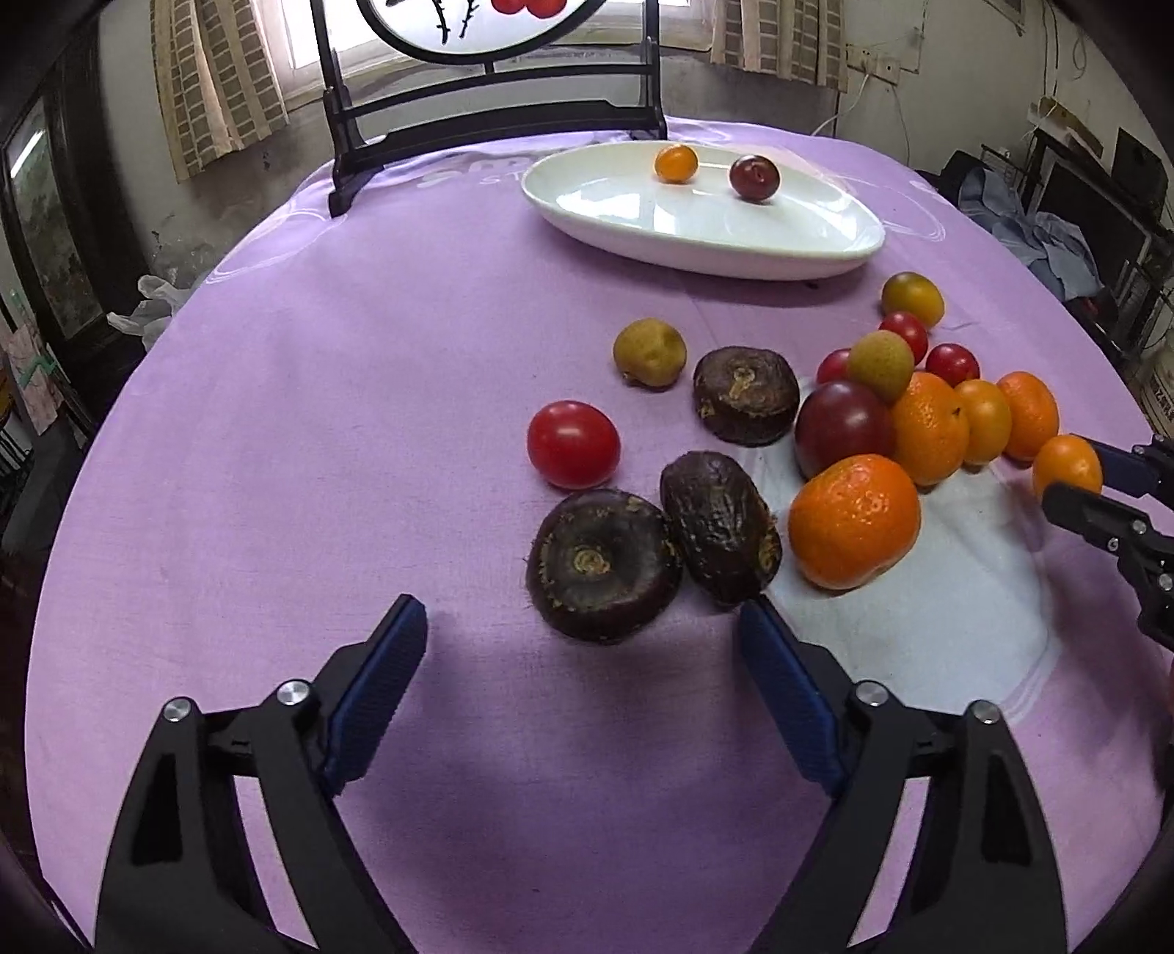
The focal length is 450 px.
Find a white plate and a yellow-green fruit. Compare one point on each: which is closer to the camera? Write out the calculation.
White plate: pixel (601, 194), depth ≈ 29.3 cm
Yellow-green fruit: pixel (650, 352), depth ≈ 16.6 cm
Compare the depths: 16.6 < 29.3
Closer: yellow-green fruit
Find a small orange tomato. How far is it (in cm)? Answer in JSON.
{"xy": [674, 164], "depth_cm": 30.0}
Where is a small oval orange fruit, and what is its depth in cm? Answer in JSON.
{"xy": [853, 518], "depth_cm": 10.2}
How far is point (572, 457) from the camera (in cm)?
13.8
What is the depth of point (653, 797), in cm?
9.6
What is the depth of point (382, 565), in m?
0.14
